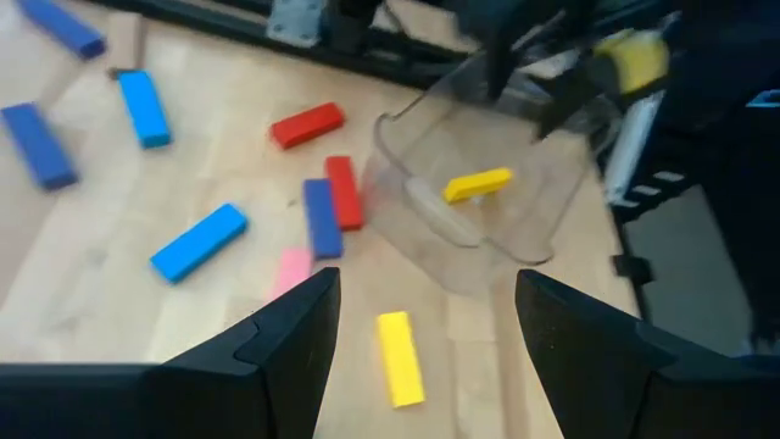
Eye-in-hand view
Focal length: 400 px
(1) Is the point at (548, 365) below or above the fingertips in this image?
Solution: Below
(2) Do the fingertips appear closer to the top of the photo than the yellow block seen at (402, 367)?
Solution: Yes
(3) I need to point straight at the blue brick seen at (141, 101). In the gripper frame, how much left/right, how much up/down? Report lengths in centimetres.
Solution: Left: 23 centimetres and up: 4 centimetres
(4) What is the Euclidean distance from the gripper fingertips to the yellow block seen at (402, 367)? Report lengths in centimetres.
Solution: ~22 centimetres
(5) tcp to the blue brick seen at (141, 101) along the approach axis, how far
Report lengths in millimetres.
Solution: ~266 millimetres
